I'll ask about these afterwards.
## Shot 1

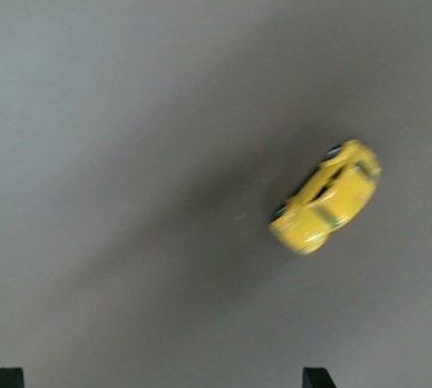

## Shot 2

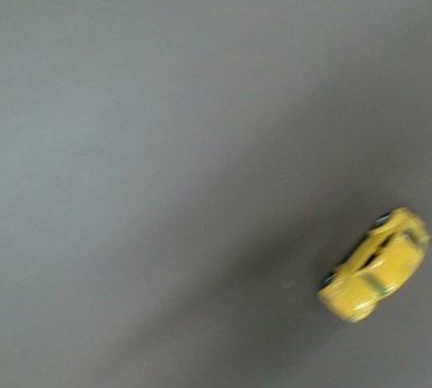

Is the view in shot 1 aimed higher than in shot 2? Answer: no
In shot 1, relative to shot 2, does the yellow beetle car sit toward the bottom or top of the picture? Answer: top
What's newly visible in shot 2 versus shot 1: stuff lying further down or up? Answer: up
